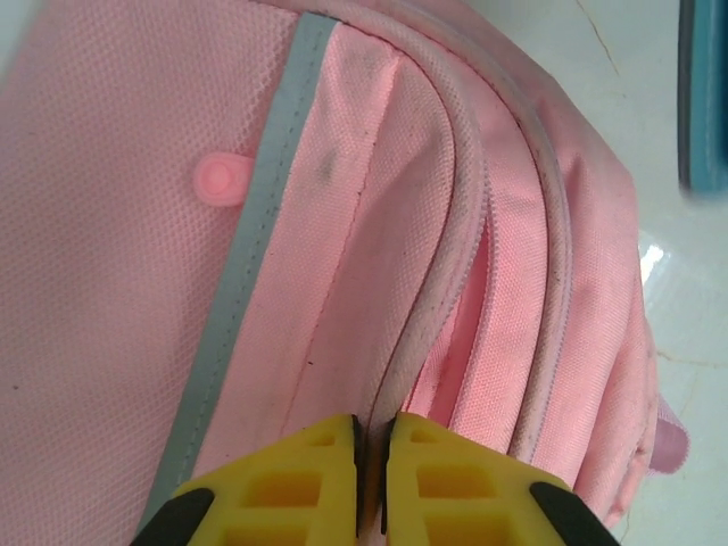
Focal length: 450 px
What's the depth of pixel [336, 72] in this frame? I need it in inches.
4.0 in
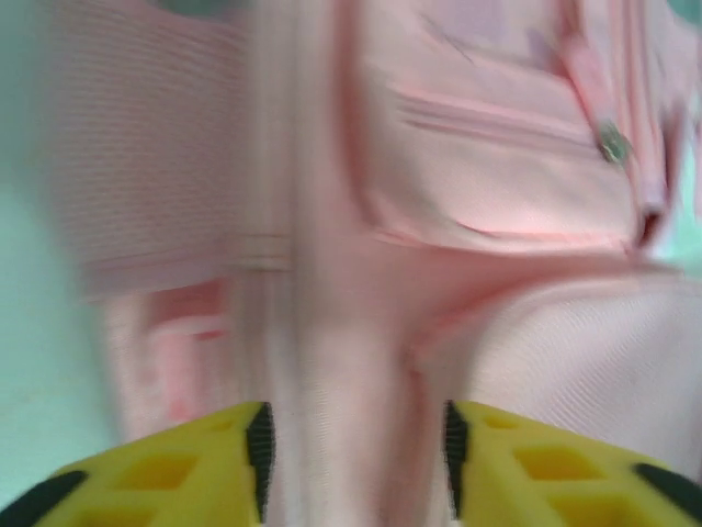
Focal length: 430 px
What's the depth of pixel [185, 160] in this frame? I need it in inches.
4.3 in
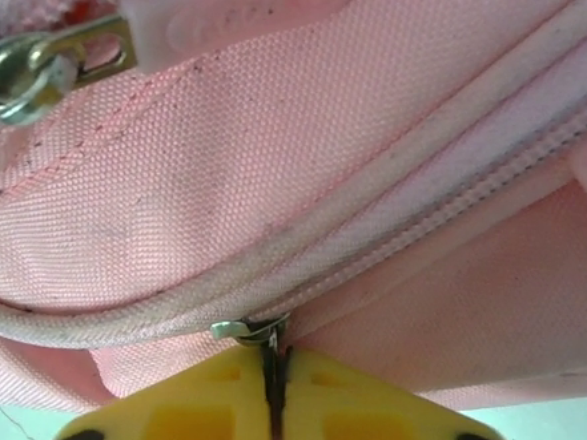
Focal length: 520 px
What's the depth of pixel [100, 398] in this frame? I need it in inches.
4.4 in
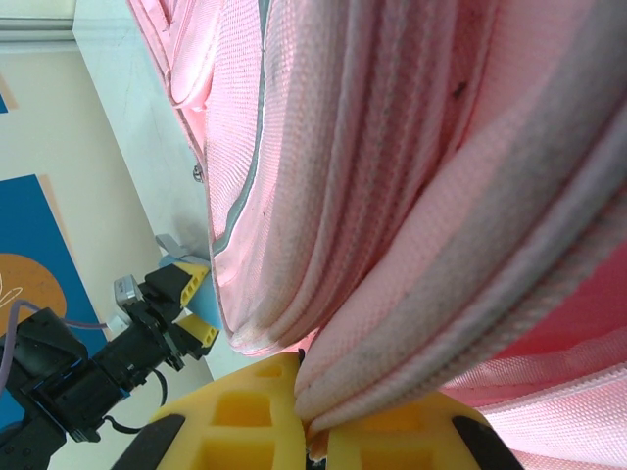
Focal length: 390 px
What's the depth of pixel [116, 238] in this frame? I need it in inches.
27.3 in
